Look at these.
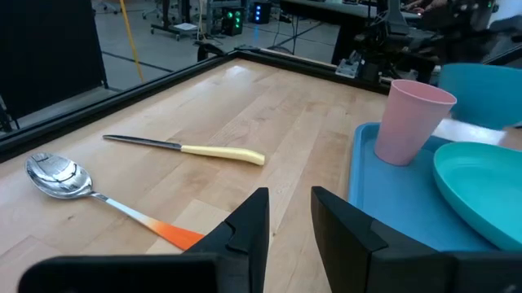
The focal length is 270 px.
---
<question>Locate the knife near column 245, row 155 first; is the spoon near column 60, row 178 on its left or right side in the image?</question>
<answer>left</answer>
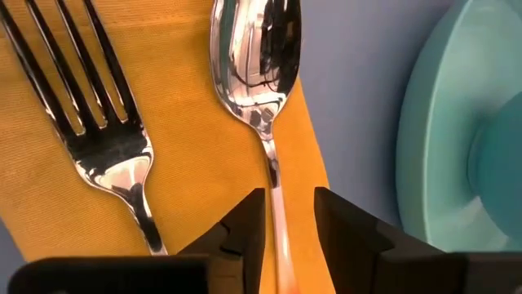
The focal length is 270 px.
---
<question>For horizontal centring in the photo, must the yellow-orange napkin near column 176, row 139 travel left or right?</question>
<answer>right</answer>
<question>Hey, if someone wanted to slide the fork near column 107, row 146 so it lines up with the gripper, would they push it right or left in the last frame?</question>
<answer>right</answer>
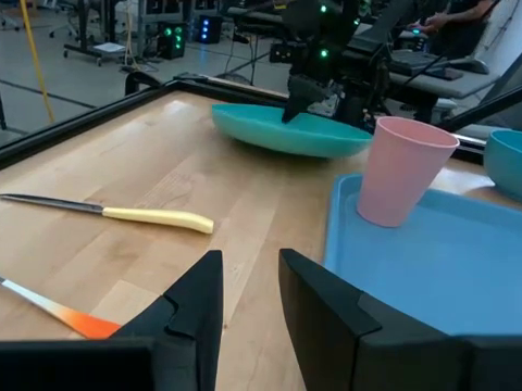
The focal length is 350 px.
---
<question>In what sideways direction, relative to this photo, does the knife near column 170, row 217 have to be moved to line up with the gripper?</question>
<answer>right</answer>
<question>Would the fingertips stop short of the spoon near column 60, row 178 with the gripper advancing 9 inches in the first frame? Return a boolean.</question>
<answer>false</answer>
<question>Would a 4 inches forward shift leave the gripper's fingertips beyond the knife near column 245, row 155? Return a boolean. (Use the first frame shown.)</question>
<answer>false</answer>
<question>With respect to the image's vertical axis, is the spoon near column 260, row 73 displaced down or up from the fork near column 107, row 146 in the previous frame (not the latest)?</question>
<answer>up</answer>
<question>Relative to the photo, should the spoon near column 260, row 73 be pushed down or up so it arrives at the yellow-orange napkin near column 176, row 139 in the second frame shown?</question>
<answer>down</answer>
